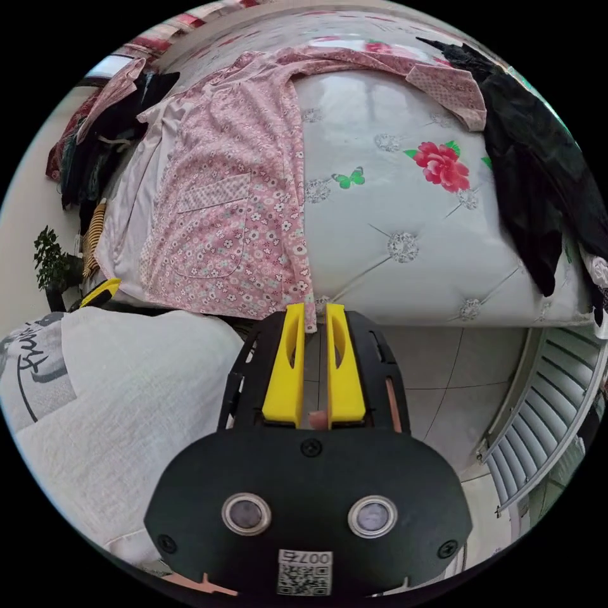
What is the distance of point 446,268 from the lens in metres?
0.139

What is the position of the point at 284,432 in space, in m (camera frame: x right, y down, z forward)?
(-0.006, 0.039, 0.048)

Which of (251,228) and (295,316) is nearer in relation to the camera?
(295,316)

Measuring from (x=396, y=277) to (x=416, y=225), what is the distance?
0.183 feet

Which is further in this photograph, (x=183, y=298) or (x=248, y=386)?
(x=183, y=298)

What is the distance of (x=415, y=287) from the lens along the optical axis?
0.509 ft

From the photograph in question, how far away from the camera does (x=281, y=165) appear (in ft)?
0.509

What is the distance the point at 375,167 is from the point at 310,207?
0.277ft

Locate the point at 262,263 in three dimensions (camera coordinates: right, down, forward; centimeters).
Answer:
(-4.4, -4.9, 18.7)

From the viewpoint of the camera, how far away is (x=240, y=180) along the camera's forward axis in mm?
173

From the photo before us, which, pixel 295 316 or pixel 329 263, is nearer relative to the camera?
pixel 295 316

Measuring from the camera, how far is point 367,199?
0.151 m

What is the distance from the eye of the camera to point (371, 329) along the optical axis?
9.1 centimetres

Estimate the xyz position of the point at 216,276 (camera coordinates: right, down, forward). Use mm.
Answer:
(-107, -41, 206)

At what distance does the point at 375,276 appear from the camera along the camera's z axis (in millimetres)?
165

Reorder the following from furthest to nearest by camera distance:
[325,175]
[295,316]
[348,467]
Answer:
[325,175], [295,316], [348,467]

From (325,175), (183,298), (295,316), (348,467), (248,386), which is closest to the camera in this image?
(348,467)

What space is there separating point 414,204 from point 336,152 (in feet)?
0.333

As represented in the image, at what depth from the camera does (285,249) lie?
0.171m

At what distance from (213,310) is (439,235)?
281 millimetres

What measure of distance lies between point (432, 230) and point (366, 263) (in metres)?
0.078

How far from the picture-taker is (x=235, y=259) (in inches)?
7.62

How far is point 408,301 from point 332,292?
81mm
